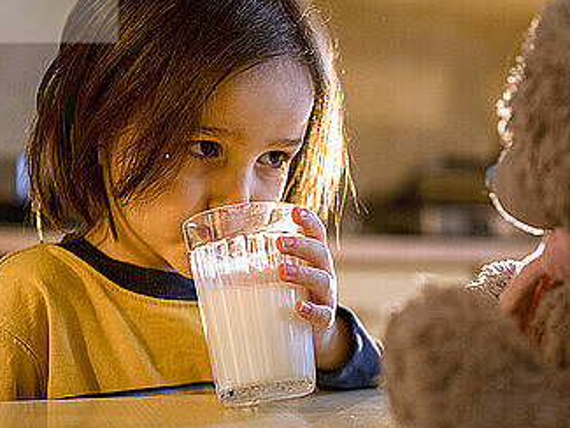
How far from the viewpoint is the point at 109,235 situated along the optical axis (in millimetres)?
1028

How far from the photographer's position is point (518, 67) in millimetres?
380

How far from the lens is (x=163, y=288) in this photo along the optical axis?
988 millimetres

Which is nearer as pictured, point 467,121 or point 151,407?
point 151,407

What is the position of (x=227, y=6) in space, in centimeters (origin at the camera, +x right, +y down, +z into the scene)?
(-5, -20, 93)

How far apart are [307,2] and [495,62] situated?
1.75m

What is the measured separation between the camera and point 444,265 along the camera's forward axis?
2.24 meters

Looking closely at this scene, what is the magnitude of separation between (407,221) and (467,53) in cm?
54

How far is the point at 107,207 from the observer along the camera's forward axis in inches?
40.2

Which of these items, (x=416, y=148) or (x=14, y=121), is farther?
(x=416, y=148)

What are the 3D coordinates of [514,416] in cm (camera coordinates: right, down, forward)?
(8, 7, 34)

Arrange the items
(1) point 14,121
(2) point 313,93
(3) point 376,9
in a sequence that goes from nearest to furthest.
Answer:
(2) point 313,93, (1) point 14,121, (3) point 376,9

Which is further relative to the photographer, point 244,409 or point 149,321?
point 149,321

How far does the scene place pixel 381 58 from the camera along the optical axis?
8.66 feet

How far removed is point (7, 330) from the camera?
2.94ft

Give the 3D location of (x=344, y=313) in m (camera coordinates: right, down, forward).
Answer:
(0.06, 0.10, 0.96)

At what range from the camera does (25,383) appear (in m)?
0.89

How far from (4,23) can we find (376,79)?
1.02 metres

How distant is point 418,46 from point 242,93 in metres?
1.85

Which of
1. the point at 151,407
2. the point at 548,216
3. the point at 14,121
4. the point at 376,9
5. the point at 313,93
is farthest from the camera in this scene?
the point at 376,9

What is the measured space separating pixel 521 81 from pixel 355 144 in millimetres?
2212

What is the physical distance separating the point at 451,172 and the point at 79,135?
5.43 feet

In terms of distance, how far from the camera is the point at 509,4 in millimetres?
2606
